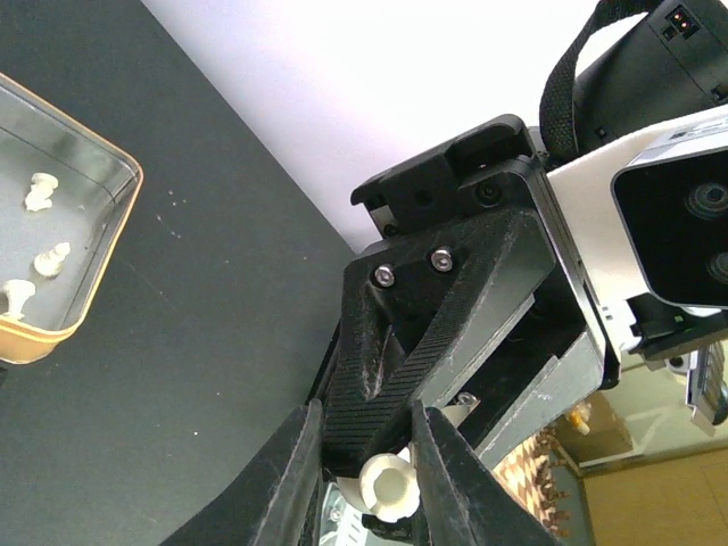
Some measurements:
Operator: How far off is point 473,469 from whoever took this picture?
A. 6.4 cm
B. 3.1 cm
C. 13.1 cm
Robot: A
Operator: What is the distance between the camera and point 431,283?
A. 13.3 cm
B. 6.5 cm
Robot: A
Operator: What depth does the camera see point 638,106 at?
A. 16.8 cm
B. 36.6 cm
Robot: A
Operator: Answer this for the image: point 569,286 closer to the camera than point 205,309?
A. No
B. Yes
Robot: B
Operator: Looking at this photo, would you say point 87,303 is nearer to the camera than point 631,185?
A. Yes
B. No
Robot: B
